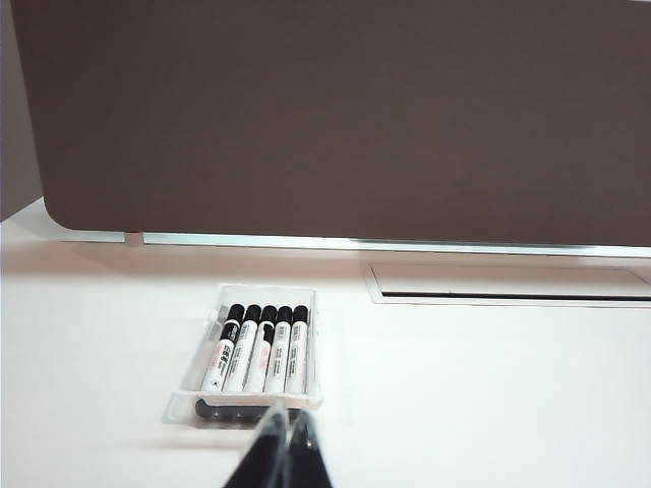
(1) how far left-right is the marker at (214, 380) relative to the hand
In mm, please.
Solution: 85mm to the left
(2) Compute the distance from the fingertips to the black cap at (254, 310). In mm, please.
Solution: 367mm
(3) In the direction the fingers point, how far is the marker at (214, 380) ahead of the jaws? In mm, please.
Solution: 196mm
